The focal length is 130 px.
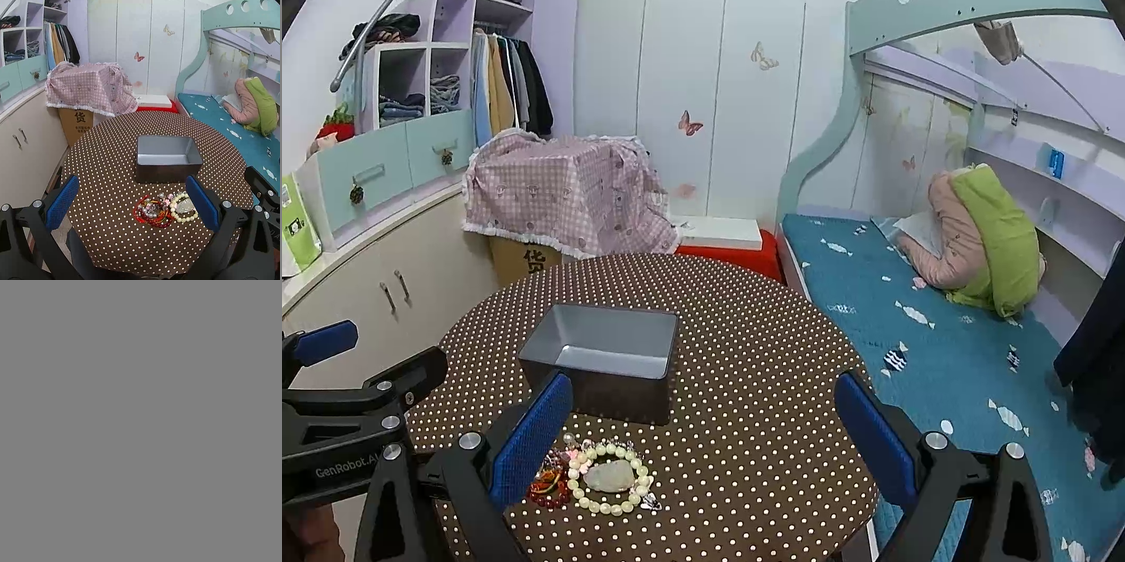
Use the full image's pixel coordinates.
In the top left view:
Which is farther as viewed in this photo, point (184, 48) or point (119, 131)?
point (184, 48)

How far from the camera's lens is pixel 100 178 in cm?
29.9

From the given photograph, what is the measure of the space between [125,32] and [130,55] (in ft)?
1.039

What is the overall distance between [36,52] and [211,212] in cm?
140.5

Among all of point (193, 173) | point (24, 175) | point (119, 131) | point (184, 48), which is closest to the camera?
point (193, 173)

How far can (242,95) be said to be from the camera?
3.452ft

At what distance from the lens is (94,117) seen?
102.2 cm

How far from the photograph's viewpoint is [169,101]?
4.872 feet

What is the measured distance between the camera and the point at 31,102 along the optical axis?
67.1 centimetres

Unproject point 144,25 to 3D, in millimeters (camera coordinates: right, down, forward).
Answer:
(80, -1315, 1097)

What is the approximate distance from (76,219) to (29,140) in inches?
32.38

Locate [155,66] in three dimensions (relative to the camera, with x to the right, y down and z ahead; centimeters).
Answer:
(19.9, -89.8, 143.2)

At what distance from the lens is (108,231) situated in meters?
0.200

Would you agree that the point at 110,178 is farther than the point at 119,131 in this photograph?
No

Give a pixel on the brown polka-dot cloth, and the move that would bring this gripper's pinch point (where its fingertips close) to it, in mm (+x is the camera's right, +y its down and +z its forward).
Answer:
(111, 164), offset (-67, 30, 207)

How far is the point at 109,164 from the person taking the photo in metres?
0.337

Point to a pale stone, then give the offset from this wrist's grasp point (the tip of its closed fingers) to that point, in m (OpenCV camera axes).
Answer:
[184,208], offset (0.101, 0.107, 0.106)

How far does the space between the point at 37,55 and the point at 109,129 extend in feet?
3.541

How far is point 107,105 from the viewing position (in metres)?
0.927
